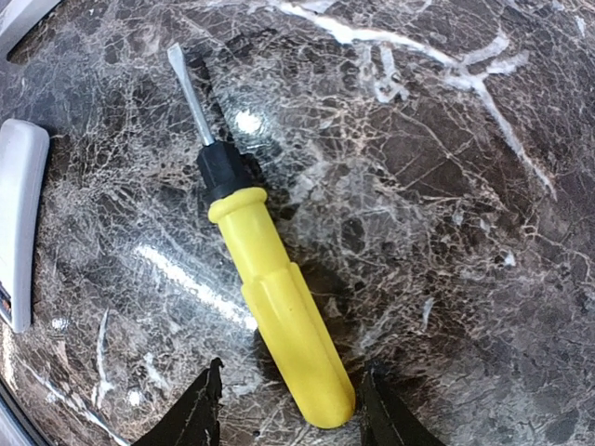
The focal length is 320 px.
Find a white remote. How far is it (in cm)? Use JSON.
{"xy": [23, 139], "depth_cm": 12.7}
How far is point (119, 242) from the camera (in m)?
0.126
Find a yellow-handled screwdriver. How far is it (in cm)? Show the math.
Position in the image: (275, 292)
Edges: (228, 248), (275, 227)
Apparent size = sqrt((275 - 228)^2 + (248 - 227)^2) = 51 px
Actual size: about 1.5 cm
Depth = focal length * actual size / apparent size = 320 * 1.5 / 51 = 9.4 cm
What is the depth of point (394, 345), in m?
0.094
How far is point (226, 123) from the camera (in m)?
0.109
